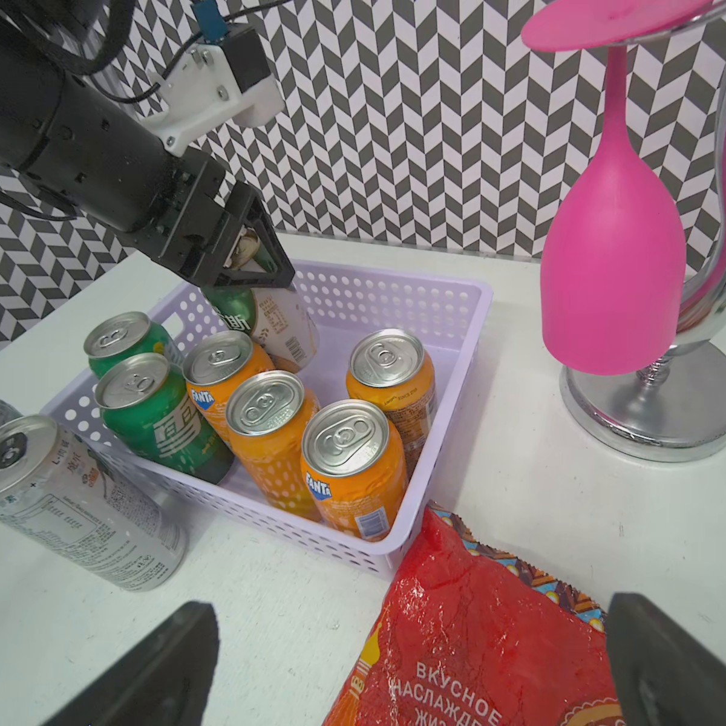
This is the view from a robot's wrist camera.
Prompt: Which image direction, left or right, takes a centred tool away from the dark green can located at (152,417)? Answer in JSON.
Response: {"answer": "right"}

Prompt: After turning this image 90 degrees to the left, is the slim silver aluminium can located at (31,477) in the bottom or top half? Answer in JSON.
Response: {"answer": "bottom"}

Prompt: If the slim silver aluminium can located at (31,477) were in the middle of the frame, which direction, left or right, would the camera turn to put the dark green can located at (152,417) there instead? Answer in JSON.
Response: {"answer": "right"}

